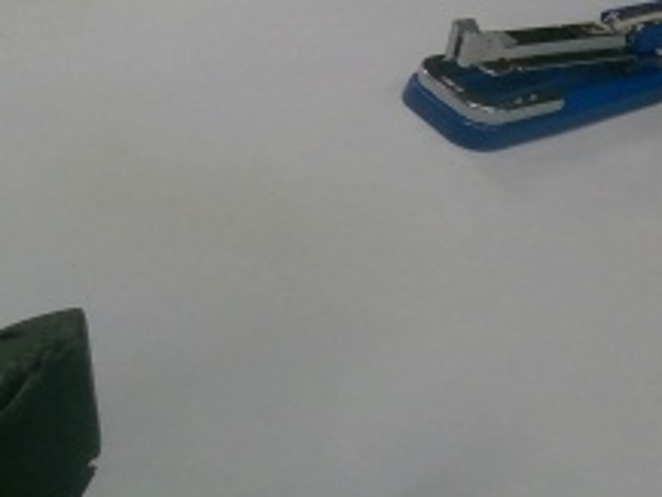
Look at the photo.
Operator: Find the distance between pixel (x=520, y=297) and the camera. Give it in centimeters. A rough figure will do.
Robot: approx. 21 centimeters
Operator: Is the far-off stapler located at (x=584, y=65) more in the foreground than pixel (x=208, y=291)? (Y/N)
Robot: N
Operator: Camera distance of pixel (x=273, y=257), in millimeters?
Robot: approx. 214 millimeters
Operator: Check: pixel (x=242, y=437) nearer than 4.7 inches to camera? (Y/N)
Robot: N
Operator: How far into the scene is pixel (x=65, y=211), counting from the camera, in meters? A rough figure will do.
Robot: approx. 0.22 meters
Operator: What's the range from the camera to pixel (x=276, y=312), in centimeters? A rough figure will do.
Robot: approx. 20 centimeters
